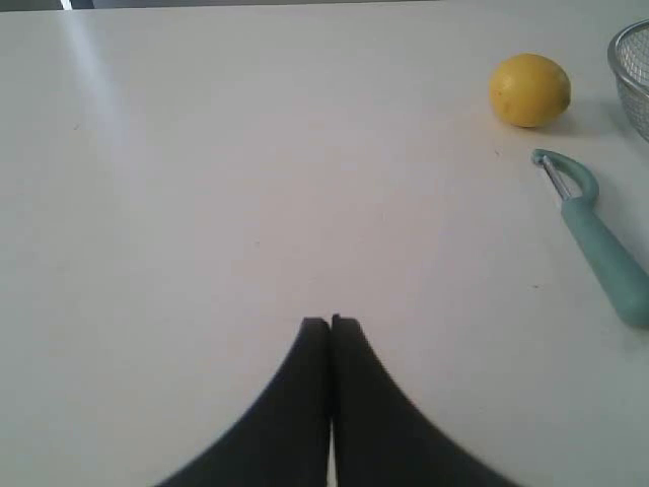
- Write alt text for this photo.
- A robot gripper over a light table with a yellow fruit, a teal peeler and part of a mesh item.
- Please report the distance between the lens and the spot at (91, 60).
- 56 cm, roughly.
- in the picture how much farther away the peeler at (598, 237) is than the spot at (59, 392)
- The peeler at (598, 237) is 6 cm farther back.
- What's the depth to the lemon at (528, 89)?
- It's about 39 cm away.
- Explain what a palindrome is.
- A palindrome is a word or phrase that reads the same forwards and backwards, such as "level".
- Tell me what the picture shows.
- It shows a light tabletop with a few kitchen items on the right and dark gripper fingers at the bottom.
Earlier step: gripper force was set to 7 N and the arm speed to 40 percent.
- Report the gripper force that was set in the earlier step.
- 7 N
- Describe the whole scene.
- A pale, mostly empty tabletop holds a few kitchen items along its right side. There is a round yellow fruit that looks like a lemon, a peeler with a teal handle, and part of a metal mesh item at the edge of the view. Dark gripper fingers reach in from the bottom.
